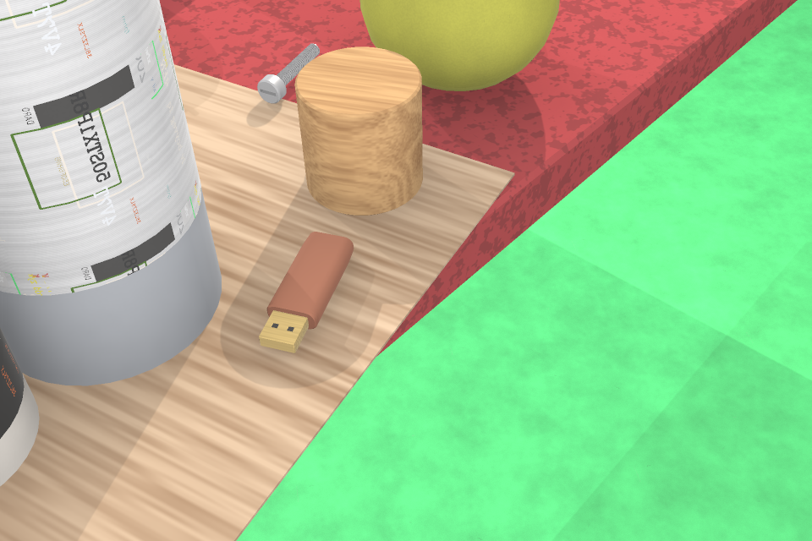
Input: Which of these is closer to the viewer: the point at (x=778, y=455) or the cylinder at pixel (x=361, y=129)?
Output: the cylinder at pixel (x=361, y=129)
Input: Which one is closer up, the plug at pixel (x=305, y=290) or the bolt at pixel (x=278, y=83)?
Output: the plug
Input: Based on this photo, what's the distance between the cylinder at pixel (x=361, y=129) and the point at (x=299, y=152)?
Output: 6.3 cm
Input: The point at (x=183, y=325) or the point at (x=299, y=152): which one is farther away from the camera?
Output: the point at (x=299, y=152)
Input: Estimate, in the real 3D scene, the distance from the bolt at pixel (x=278, y=83) to the point at (x=778, y=455).
Output: 101.1 cm
Input: The plug at pixel (x=305, y=290) is how far from the point at (x=183, y=325)?
Output: 4.0 cm
Input: depth of the point at (x=54, y=173)
Output: 22.8 cm
Input: i need the depth for the point at (x=333, y=291)
Output: 30.5 cm
